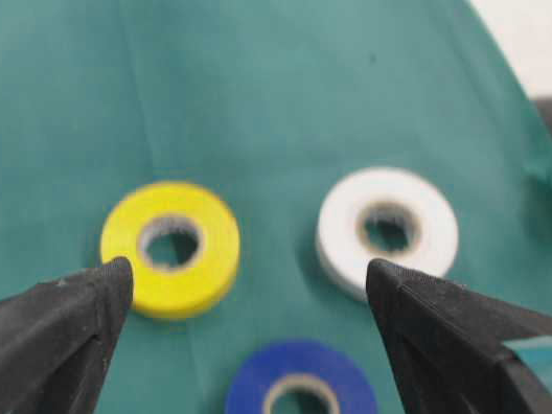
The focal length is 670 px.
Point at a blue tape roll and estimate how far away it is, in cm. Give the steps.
Location: (309, 366)
Edge pixels: (226, 406), (375, 406)
Size in the image = 375 - 226 = 149 px
True size ~ 7.4 cm
Distance = focal length * true size / size in the image = 670 * 7.4 / 149 = 33.3 cm
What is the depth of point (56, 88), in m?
0.427
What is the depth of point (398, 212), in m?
0.380
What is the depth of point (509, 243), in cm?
38.6
